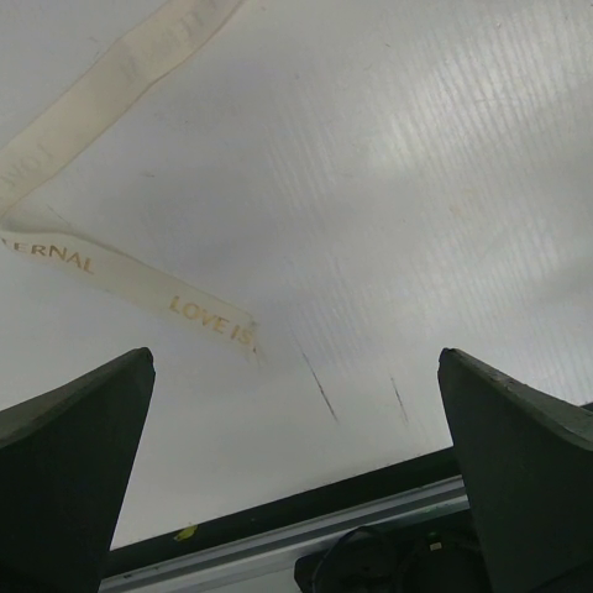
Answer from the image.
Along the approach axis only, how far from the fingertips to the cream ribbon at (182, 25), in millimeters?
164 millimeters more.

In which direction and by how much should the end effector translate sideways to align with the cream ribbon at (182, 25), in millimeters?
Best guess: 54 millimeters to the left.

